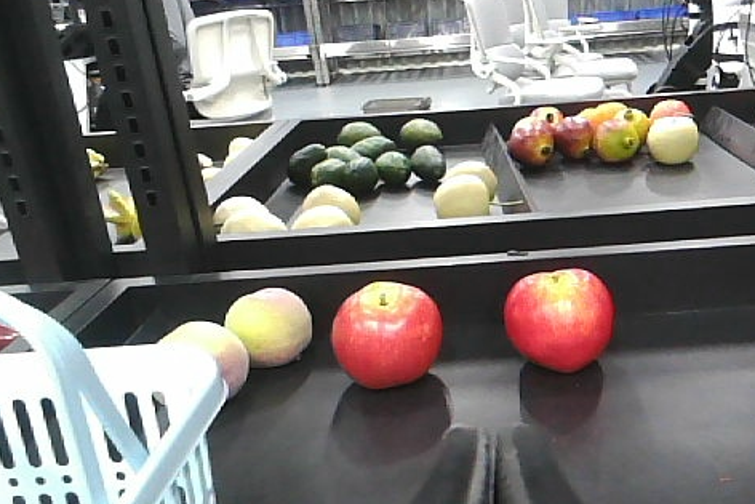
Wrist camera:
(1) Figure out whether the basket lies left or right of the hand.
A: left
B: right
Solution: A
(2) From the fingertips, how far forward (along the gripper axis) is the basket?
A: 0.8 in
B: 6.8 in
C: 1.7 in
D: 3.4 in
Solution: B
